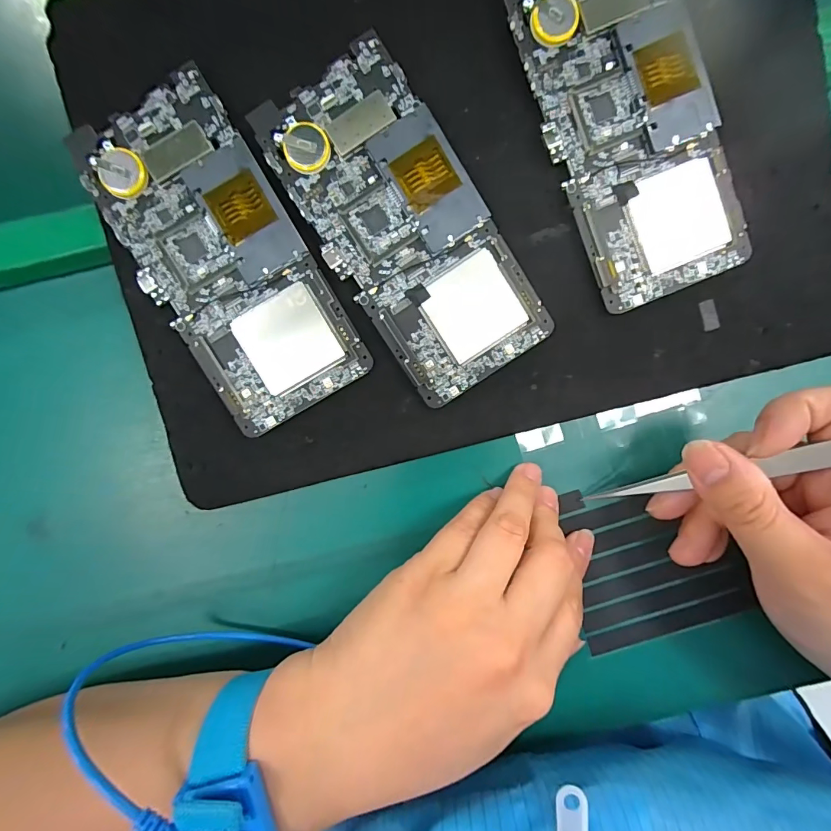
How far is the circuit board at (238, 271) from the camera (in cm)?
19.5
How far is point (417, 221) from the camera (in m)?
0.192
